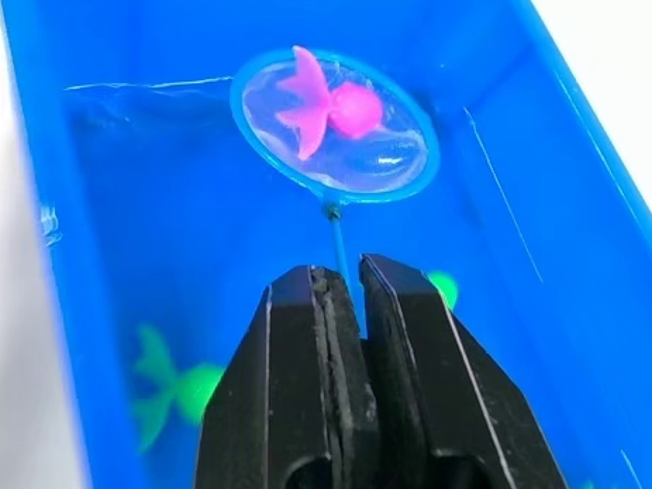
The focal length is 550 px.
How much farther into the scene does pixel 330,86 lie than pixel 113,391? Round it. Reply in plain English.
3 in.
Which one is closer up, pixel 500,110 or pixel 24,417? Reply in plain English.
Pixel 24,417, by the look of it.
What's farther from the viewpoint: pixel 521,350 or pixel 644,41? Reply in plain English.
That would be pixel 644,41.
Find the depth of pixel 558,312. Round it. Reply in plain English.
Looks like 9 in.
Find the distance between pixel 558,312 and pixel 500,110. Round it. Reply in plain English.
The distance is about 3 in.
